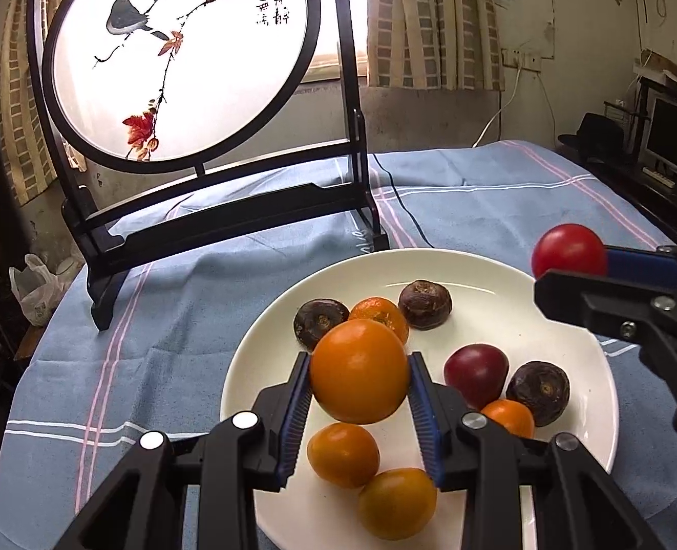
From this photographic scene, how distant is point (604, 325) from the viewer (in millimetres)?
66

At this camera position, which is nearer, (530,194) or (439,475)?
(439,475)

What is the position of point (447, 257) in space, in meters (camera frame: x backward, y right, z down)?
(-0.259, 0.093, -0.016)

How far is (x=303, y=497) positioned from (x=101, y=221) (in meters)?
0.351

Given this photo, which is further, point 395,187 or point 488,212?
point 395,187

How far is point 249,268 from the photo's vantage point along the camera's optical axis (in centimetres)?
33.6

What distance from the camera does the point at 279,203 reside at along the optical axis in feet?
1.115

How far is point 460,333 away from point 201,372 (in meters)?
0.211

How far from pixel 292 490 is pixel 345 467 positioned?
0.132ft

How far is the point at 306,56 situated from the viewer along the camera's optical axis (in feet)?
0.848

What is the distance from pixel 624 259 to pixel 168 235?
0.397 meters

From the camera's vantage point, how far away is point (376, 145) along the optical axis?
0.990 meters

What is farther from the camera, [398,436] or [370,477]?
[398,436]

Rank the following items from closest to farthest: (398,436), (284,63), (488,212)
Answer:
(398,436)
(284,63)
(488,212)

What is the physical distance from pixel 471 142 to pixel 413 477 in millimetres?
1134

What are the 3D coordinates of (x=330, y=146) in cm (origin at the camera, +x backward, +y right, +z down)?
(-31.2, -1.0, -13.5)

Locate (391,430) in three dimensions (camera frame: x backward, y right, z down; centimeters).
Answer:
(-17.6, 3.2, 9.6)

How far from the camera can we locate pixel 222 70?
0.800 ft

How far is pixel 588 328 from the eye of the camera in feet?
0.237

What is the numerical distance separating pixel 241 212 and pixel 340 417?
285 mm

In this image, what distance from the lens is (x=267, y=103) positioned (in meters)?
0.277

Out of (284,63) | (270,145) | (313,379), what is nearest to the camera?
(313,379)

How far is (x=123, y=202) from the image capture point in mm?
293
